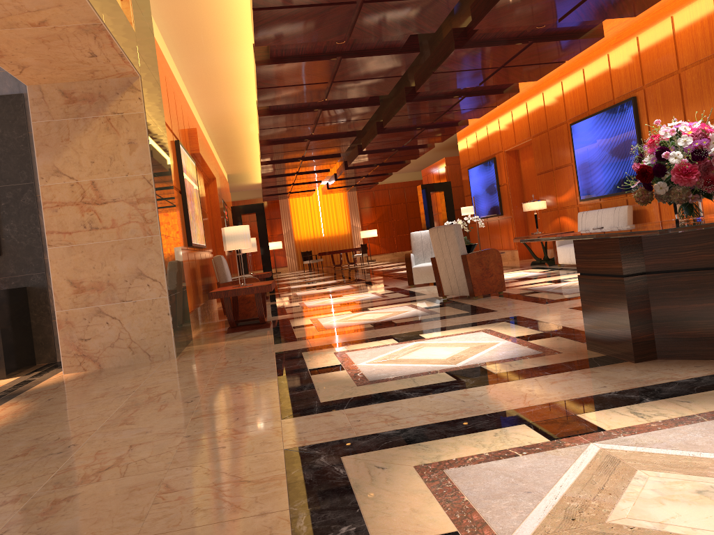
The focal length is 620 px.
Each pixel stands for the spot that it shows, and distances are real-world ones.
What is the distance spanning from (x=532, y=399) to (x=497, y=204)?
12.8 metres

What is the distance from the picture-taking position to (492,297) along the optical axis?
761 cm

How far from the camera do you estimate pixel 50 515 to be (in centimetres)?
230

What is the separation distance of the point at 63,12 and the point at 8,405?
114 inches

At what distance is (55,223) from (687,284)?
525cm

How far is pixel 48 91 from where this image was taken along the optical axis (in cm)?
583

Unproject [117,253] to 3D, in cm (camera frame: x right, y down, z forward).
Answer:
(-228, 10, 588)

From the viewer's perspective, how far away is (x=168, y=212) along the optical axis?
6.59 metres

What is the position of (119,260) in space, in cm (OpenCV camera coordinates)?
(-226, 17, 588)

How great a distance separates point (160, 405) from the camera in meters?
3.93

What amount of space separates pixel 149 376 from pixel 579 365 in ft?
11.1

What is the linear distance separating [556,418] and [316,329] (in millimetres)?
4295

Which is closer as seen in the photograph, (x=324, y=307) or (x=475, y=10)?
(x=475, y=10)

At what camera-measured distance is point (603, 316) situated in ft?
12.2

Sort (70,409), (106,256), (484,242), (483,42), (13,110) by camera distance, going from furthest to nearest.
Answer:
(484,242) → (483,42) → (13,110) → (106,256) → (70,409)

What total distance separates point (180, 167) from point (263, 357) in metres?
4.01

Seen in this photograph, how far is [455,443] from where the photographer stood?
8.27ft

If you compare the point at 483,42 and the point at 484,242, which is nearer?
the point at 483,42

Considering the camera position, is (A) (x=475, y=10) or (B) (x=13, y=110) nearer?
(B) (x=13, y=110)

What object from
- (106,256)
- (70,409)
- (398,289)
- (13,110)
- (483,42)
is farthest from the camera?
(398,289)

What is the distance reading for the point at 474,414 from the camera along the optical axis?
2890 mm

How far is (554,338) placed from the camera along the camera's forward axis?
4495 mm

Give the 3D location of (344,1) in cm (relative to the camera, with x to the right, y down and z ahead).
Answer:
(-13, -240, 614)
